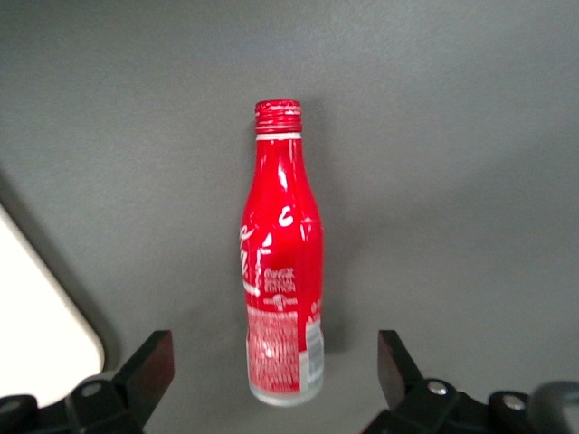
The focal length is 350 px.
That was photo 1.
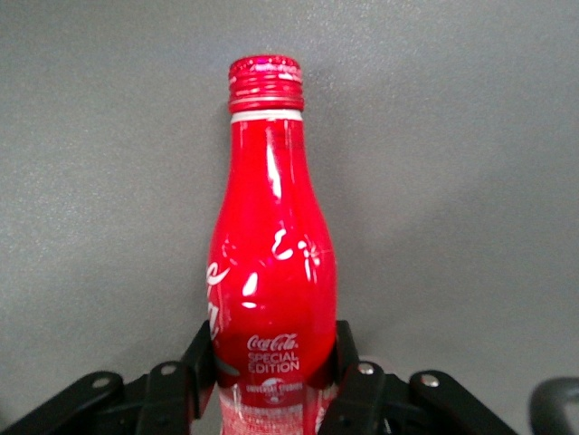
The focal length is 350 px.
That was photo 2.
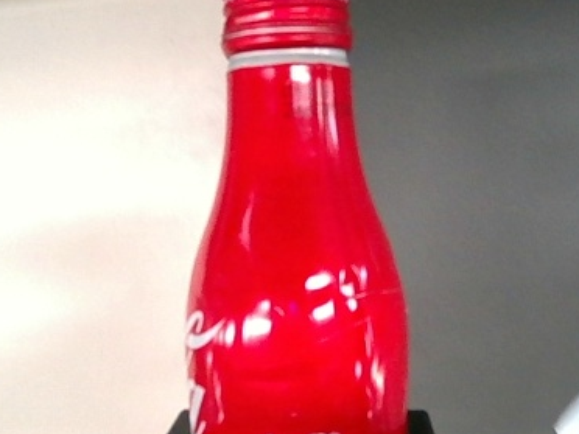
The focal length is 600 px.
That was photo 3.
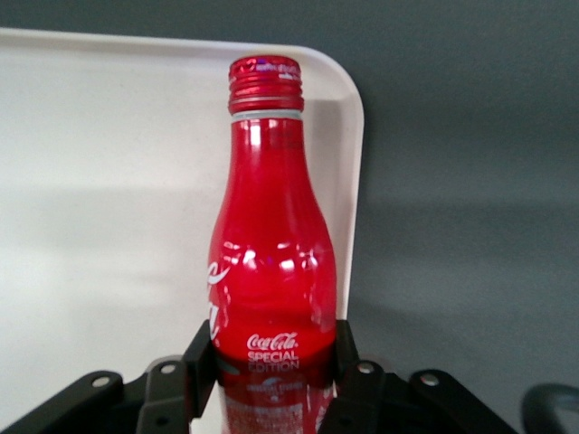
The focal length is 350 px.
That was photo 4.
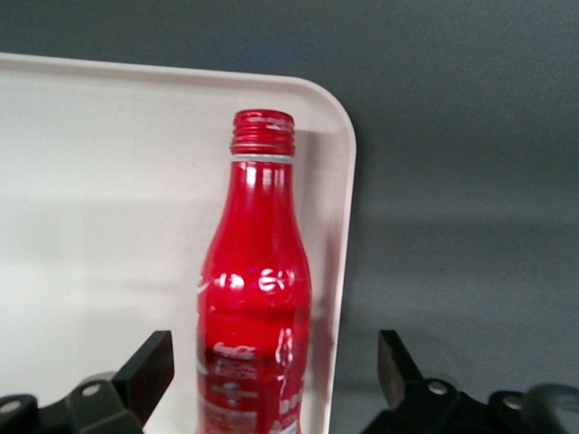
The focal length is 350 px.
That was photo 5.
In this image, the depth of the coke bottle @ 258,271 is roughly 13.9 centimeters.
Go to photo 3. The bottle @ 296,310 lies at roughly 11.7 centimeters from the camera.
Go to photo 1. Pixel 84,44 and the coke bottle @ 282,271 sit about 19.1 centimeters from each other.
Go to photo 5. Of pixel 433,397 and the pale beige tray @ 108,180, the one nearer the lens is pixel 433,397.
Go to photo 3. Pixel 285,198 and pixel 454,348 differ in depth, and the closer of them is pixel 285,198.
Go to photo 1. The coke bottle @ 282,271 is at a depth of 19.9 centimeters.
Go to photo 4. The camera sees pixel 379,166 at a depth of 18.0 centimeters.
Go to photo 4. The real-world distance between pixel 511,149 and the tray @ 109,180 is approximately 21.0 centimeters.
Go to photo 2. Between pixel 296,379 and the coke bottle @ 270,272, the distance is 4.0 centimeters.
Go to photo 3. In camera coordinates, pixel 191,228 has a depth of 32.6 centimeters.
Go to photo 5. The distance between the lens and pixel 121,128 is 18.2 centimeters.
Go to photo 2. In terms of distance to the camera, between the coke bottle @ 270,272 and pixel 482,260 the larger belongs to pixel 482,260.
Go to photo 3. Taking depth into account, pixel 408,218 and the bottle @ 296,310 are 21.1 centimeters apart.
